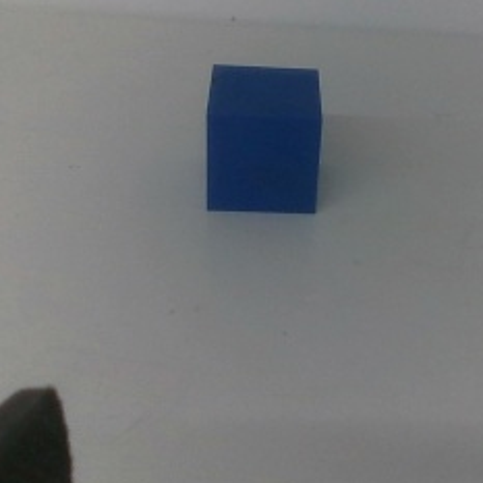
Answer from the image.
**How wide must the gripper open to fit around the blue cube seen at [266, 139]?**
5.0 cm

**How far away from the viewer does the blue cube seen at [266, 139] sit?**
41.4 cm

